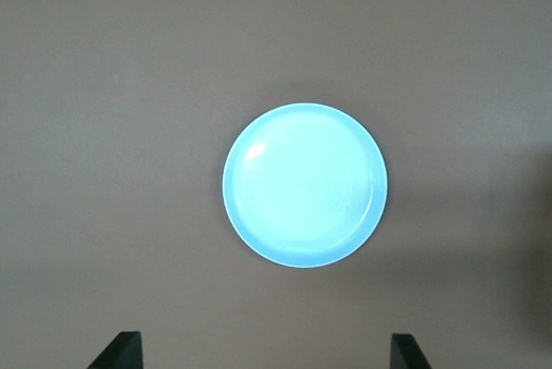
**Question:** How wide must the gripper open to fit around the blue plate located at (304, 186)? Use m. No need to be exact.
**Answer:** 0.18 metres.

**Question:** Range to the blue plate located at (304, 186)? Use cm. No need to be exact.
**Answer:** 49 centimetres.

